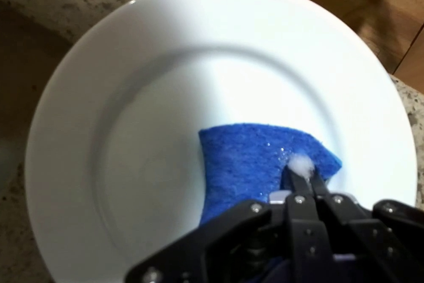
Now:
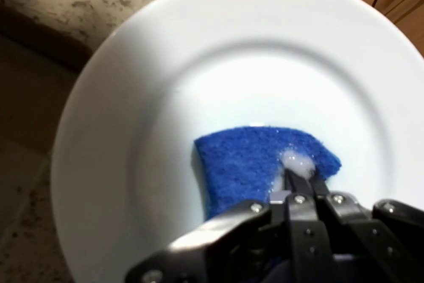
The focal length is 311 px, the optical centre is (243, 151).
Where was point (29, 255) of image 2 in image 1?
[14, 215]
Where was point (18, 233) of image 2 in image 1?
[8, 197]
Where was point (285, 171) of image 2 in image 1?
moved
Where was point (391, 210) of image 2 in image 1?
on the gripper
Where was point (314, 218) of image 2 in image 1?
on the gripper
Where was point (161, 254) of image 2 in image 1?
on the gripper
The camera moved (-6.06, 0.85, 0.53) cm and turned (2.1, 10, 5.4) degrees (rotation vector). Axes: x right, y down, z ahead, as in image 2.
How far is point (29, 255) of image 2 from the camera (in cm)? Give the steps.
In image 1: (14, 215)
Lens distortion: small
Corrected for the turn = (14, 215) rotated by (-2.1, -10, -5.4) degrees = (-77, 267)
Disparity in x = -77 - 29 = -106 px
Pixels from centre = -77 - 243 = -320 px
Depth = (focal length * move right - pixels from centre * move ahead) / disparity = (311 * (-6.06) - (-320) * 0.53) / (-106) = (-1884.66 - (-169.6)) / (-106) = -1715.06 / (-106) = 16.2 cm
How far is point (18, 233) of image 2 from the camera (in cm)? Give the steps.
In image 1: (8, 197)
Lens distortion: small
Corrected for the turn = (8, 197) rotated by (-2.1, -10, -5.4) degrees = (-87, 246)
Disparity in x = -87 - 18 = -105 px
Pixels from centre = -87 - 243 = -330 px
Depth = (focal length * move right - pixels from centre * move ahead) / disparity = (311 * (-6.06) - (-330) * 0.53) / (-105) = (-1884.66 - (-174.9)) / (-105) = -1709.76 / (-105) = 16.3 cm
